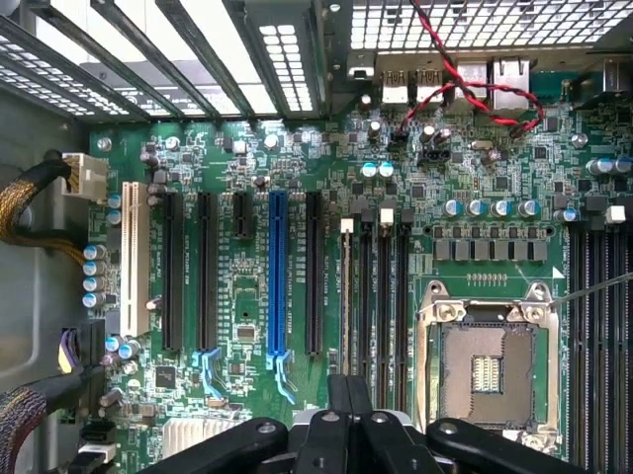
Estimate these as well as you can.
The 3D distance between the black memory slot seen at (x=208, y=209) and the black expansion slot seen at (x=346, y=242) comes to 7.9 cm.
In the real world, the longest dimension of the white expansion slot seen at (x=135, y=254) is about 8.5 cm.
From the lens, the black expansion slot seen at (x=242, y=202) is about 21.5 cm away.
